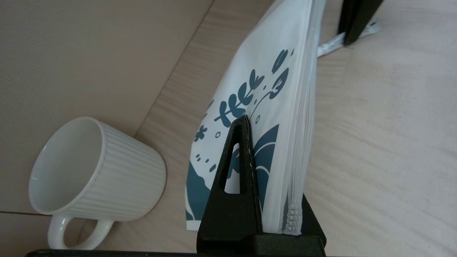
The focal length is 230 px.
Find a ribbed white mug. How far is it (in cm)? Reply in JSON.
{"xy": [96, 171], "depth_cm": 19.7}
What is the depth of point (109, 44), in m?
0.27
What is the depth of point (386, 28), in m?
0.25
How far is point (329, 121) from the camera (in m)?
0.23
